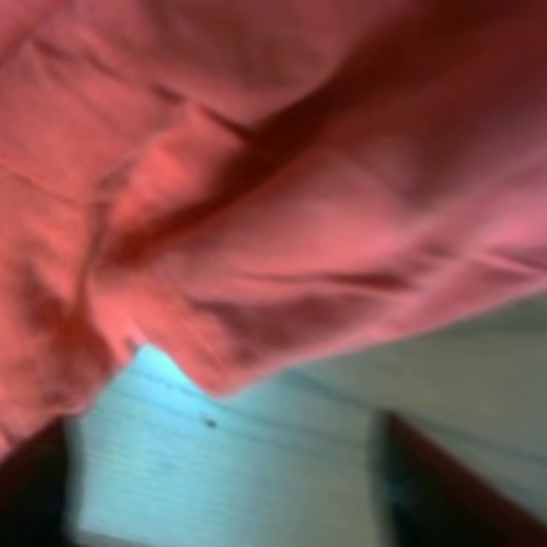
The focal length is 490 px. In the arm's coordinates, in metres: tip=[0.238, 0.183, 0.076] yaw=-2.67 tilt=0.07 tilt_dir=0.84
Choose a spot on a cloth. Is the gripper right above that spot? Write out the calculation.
Cloth: at (248, 183)
Where the gripper would land: (237, 275)
Offset right in the picture ≈ 0.002 m
Offset up in the picture ≈ 0.029 m
Picture right, in the arm's axes = (cos(yaw), sin(yaw)) = (cos(-2.67), sin(-2.67)) = (-0.891, -0.454)
Picture up, in the arm's axes = (-sin(yaw), cos(yaw)) = (0.454, -0.891)
Move = offset right × picture right + offset up × picture up = 0.002 × (-0.891, -0.454) + 0.029 × (0.454, -0.891) = (0.011, -0.027) m
Goal = tip + move = (0.238, 0.183) + (0.011, -0.027) = (0.249, 0.156) m
Length of the move = √(0.011² + (-0.027)²) = 0.029 m
Lined up (within 0.02 m)? 0.029 ≥ 0.02, so no
